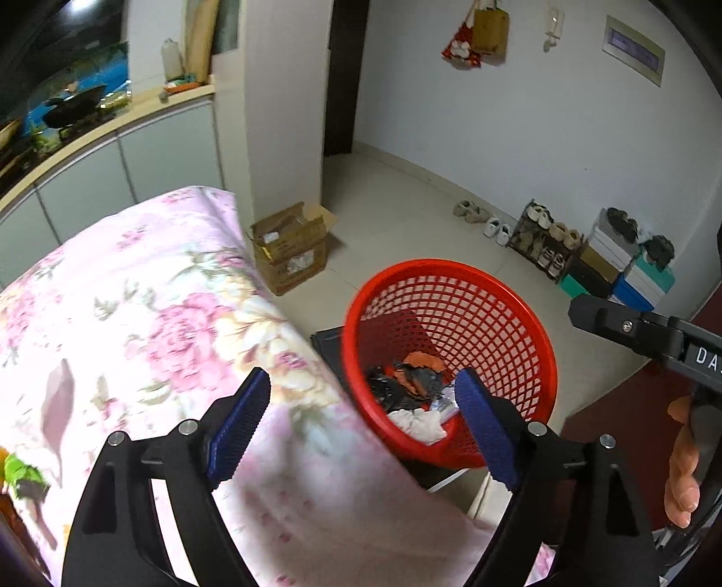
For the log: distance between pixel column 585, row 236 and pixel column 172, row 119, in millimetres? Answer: 2135
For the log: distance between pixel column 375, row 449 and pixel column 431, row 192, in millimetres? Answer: 1915
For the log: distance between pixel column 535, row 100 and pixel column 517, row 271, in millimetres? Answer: 1030
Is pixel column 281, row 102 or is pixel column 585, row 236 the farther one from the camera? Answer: pixel column 585, row 236
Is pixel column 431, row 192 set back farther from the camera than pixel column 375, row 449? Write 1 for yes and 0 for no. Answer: 1
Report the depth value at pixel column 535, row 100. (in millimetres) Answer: 1027
